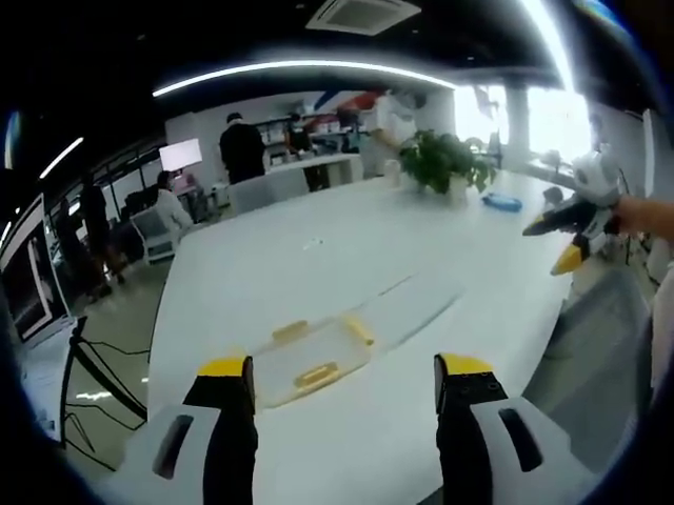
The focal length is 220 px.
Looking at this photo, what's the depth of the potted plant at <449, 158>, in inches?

27.9 inches.

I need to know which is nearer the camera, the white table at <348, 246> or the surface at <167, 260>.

The white table at <348, 246>.

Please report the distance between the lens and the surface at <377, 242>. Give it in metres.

0.592 metres.

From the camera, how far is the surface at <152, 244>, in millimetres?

1491 millimetres.

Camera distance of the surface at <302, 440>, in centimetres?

18.9 centimetres.

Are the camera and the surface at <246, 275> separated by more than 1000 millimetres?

No.

